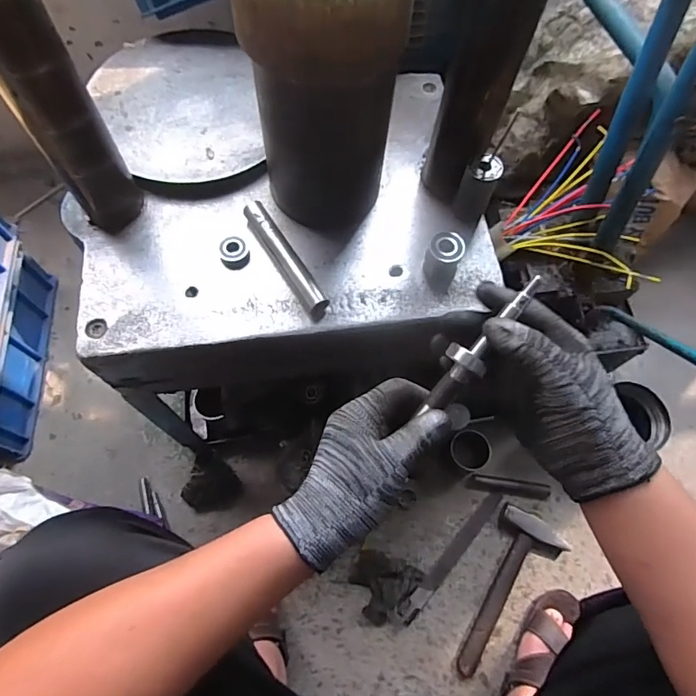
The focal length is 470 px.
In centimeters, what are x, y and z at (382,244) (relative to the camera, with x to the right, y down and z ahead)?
(4.0, -12.1, 54.8)

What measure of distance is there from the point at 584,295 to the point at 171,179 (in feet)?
1.773

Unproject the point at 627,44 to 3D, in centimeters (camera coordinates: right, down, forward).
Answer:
(31.4, -34.2, 53.1)

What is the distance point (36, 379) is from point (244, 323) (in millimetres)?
633

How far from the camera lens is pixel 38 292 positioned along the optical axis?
922 mm

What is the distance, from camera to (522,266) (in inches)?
25.31

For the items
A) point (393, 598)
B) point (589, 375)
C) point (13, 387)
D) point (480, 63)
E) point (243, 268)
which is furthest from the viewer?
point (13, 387)

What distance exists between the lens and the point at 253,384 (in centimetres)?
78.0

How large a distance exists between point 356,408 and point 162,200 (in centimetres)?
36.8

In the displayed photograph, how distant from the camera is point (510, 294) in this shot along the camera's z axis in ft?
1.189

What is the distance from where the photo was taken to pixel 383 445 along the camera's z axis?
0.341m

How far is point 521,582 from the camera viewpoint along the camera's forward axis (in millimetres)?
802

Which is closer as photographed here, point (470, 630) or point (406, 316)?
point (406, 316)

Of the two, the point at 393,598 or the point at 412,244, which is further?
the point at 393,598

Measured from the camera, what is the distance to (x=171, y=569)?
12.45 inches

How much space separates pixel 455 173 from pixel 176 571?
18.29 inches

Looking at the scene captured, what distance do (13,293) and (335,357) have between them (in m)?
0.590

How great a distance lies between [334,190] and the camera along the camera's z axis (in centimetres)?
50.5

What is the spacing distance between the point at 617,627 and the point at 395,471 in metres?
0.289

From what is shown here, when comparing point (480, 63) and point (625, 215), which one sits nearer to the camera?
point (480, 63)

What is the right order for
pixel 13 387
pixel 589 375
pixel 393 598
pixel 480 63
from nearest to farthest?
pixel 589 375 < pixel 480 63 < pixel 393 598 < pixel 13 387

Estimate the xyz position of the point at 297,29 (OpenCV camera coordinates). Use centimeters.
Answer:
(-3.7, -23.0, 34.1)

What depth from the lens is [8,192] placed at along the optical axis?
110.4cm
